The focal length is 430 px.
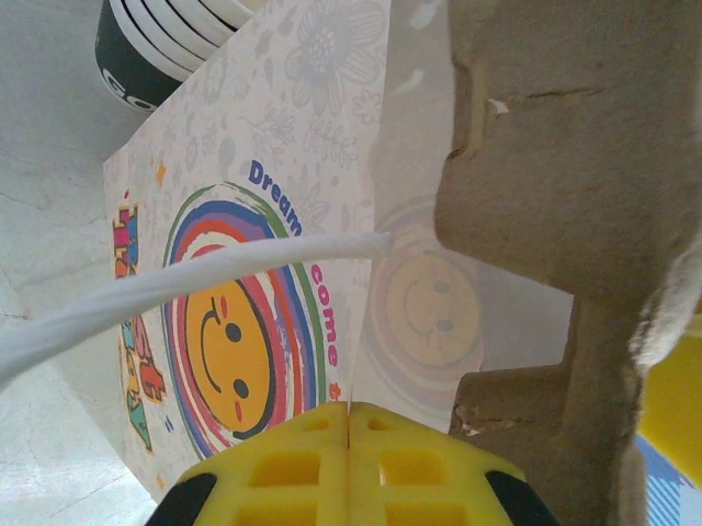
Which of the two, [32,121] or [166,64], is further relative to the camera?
[32,121]

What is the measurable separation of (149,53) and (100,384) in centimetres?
21.1

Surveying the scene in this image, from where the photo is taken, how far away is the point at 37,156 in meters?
0.267

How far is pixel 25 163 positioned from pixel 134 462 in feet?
0.654

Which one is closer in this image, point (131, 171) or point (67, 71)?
point (131, 171)

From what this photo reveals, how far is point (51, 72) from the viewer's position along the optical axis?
0.893 feet

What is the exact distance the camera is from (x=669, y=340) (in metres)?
0.066

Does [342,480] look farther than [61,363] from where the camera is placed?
No

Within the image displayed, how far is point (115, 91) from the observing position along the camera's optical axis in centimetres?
28.5

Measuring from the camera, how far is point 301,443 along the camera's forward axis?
0.237 feet

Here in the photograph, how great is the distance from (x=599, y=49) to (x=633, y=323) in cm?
4.0

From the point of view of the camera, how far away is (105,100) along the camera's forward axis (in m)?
0.292

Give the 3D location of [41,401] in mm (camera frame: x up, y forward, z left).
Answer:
(-86, 265, 189)

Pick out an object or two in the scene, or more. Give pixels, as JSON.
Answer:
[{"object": "paper bag", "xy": [273, 121]}, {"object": "smiley", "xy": [226, 350]}]

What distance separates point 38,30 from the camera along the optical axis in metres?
0.269

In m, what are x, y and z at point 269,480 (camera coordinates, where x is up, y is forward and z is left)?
(-0.036, 0.071, 0.013)

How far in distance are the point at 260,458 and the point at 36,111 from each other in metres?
0.296

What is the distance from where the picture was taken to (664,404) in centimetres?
8.4
